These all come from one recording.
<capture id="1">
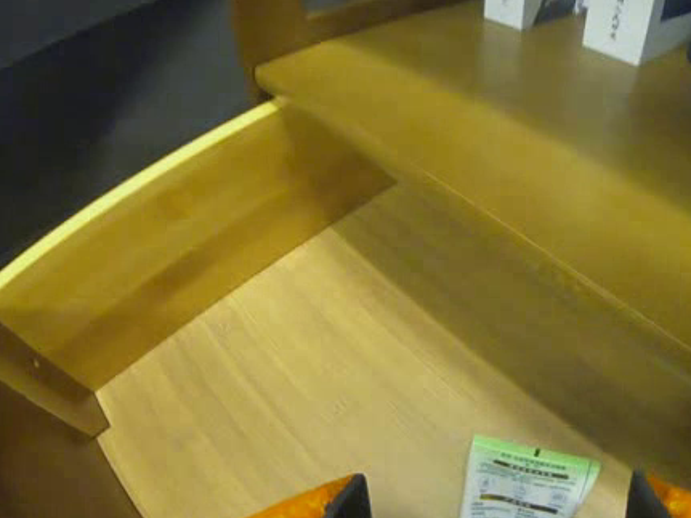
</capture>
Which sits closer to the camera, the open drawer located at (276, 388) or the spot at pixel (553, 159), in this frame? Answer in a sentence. It looks like the spot at pixel (553, 159) is nearer.
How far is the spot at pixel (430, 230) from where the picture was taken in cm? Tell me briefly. Approximately 29.9 centimetres.
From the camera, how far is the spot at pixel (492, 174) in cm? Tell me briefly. Roughly 16.8 centimetres.
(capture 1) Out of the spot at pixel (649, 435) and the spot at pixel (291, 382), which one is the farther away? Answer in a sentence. The spot at pixel (291, 382) is further.
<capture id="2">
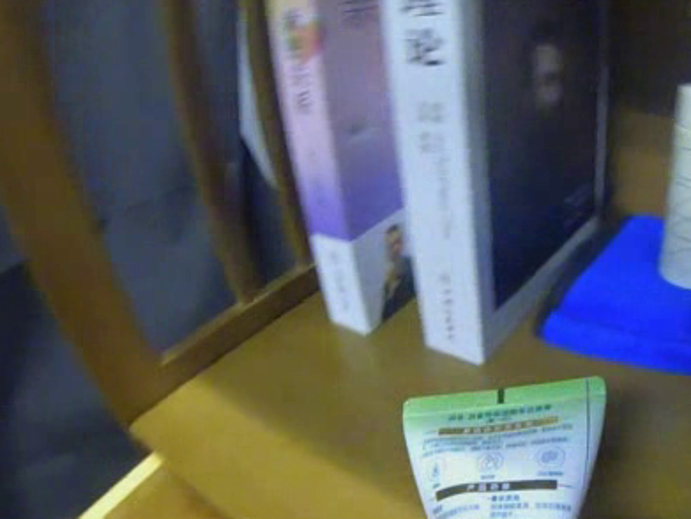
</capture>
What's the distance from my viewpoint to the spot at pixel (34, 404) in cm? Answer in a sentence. It's about 75.7 centimetres away.
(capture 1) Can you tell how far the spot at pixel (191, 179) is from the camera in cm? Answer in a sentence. Its depth is about 24.9 centimetres.
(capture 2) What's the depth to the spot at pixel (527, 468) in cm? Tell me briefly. 13.0 centimetres, roughly.
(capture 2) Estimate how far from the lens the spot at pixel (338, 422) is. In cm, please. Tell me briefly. Approximately 25.6 centimetres.
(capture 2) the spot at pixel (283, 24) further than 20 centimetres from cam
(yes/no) Yes.
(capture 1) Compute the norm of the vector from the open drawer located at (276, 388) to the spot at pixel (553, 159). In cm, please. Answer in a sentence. I'd say 17.8 centimetres.
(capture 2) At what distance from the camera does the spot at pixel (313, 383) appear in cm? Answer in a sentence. It's roughly 28.5 centimetres from the lens.
